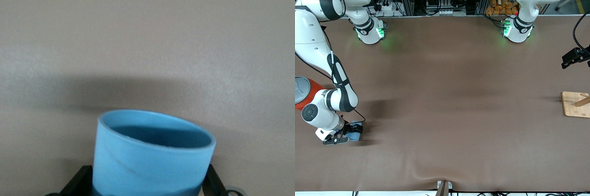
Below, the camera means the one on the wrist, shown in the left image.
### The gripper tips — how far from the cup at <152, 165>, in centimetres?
The distance from the fingertips to the cup at <152, 165> is 7.1 centimetres.

